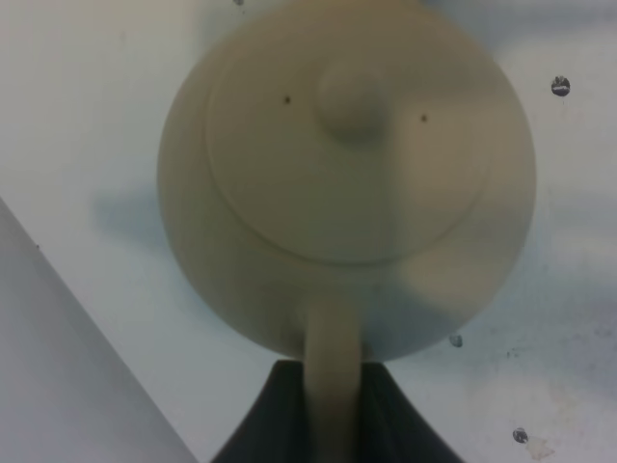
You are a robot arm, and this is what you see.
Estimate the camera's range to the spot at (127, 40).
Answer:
0.245 meters.
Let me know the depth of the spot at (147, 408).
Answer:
0.327 meters.
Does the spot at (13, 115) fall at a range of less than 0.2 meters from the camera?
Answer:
No.
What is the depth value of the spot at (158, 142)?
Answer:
0.262 meters.
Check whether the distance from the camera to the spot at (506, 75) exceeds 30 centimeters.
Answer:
No.
